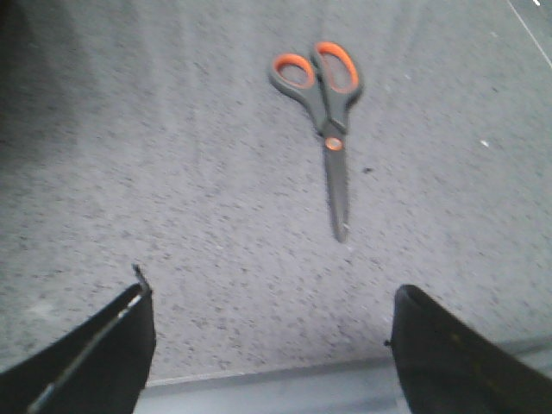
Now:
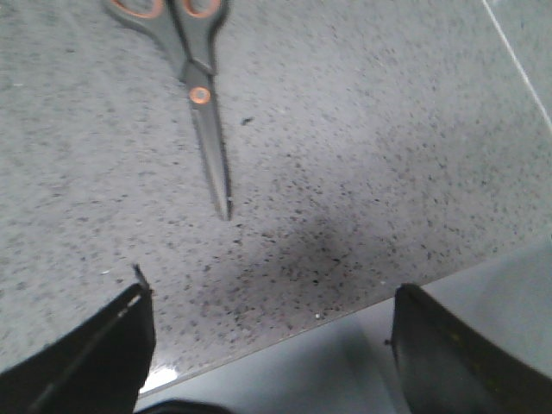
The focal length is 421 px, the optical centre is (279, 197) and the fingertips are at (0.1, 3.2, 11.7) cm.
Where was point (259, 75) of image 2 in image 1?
[382, 140]
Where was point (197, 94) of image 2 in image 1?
[332, 142]
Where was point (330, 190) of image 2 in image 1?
[437, 236]
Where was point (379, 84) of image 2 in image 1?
[487, 162]
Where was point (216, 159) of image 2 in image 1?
[340, 193]
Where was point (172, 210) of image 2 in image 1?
[297, 225]
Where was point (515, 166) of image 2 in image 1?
out of view
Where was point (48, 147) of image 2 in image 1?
[211, 162]
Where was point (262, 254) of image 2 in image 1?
[369, 277]
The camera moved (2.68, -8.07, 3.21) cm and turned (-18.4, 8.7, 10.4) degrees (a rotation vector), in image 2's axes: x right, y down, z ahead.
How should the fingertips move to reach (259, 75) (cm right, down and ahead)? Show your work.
Match in image 1: (382, 140)
Lens distortion: small
With the camera's turn undone = (382, 140) rotated by (18.4, -8.7, -10.4) degrees = (298, -20)
Parallax in y = -20 - 75 = -95 px
Pixels from centre = -20 - 197 = -217 px
Depth = (focal length * move down - pixels from centre * move ahead) / parallax = (421 * (-8.07) - (-217) * 3.21) / (-95) = (-3397.47 - (-696.57)) / (-95) = -2700.9 / (-95) = 28.4 cm
Right of the camera = (x - centre x) * depth / focal length = (259 - 279) * 28.4 / 421 = -1.3 cm
Down from the camera = (y - centre y) * depth / focal length = (75 - 197) * 28.4 / 421 = -8.2 cm
From the fingertips = (right, down, depth) - fingertips = (-1.3, -8.2, 28.4) - (0.1, 3.2, 11.7) = (-1.4, -11.4, 16.7) cm
Between the fingers? no
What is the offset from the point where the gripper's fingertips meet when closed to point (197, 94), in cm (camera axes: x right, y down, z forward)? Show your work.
Match in image 1: (332, 142)
Lens distortion: small
With the camera's turn undone = (332, 142) rotated by (18.4, -8.7, -10.4) degrees = (245, -9)
Parallax in y = -9 - 94 = -103 px
Pixels from centre = -9 - 197 = -206 px
Depth = (focal length * move down - pixels from centre * move ahead) / parallax = (421 * (-8.07) - (-206) * 3.21) / (-103) = (-3397.47 - (-661.26)) / (-103) = -2736.21 / (-103) = 26.6 cm
Right of the camera = (x - centre x) * depth / focal length = (197 - 279) * 26.6 / 421 = -5.2 cm
Down from the camera = (y - centre y) * depth / focal length = (94 - 197) * 26.6 / 421 = -6.5 cm
From the fingertips = (right, down, depth) - fingertips = (-5.2, -6.5, 26.6) - (0.1, 3.2, 11.7) = (-5.3, -9.7, 14.9) cm
Between the fingers? no
